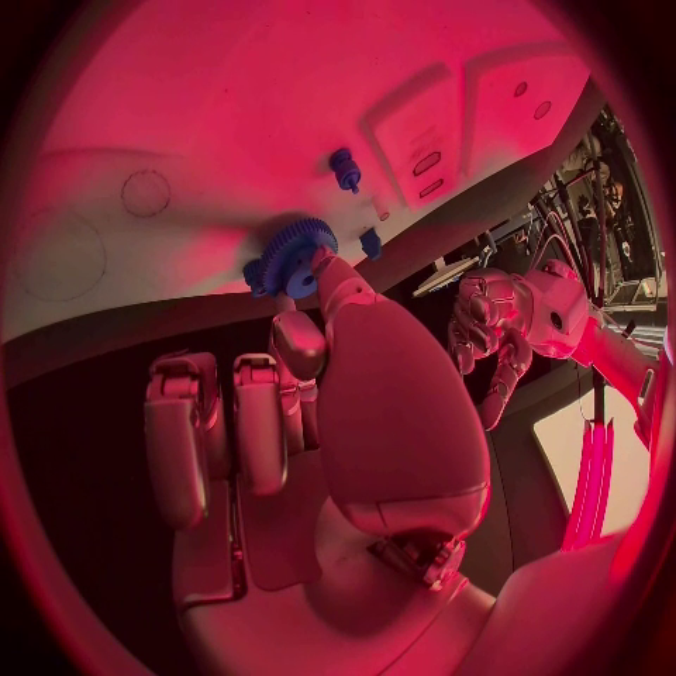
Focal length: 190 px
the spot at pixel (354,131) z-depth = 2.9 in
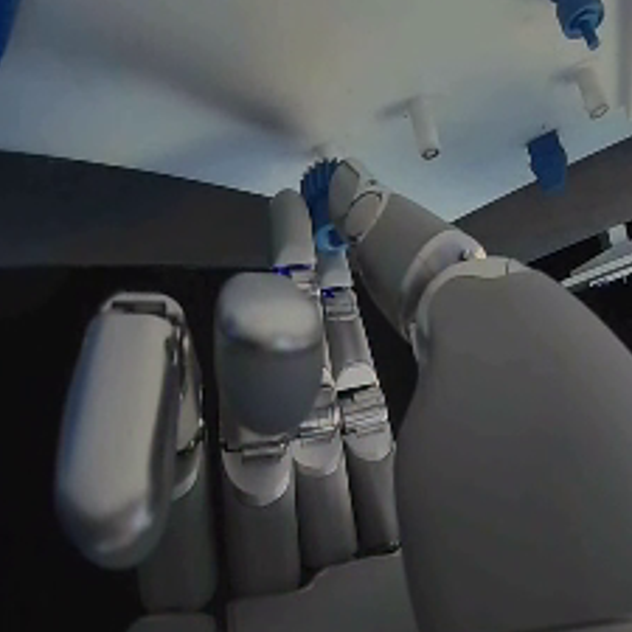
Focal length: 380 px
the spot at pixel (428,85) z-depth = 4.7 in
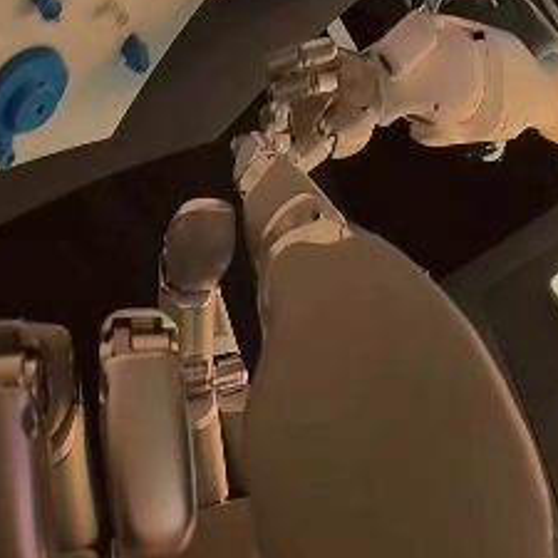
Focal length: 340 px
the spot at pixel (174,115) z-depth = 17.5 in
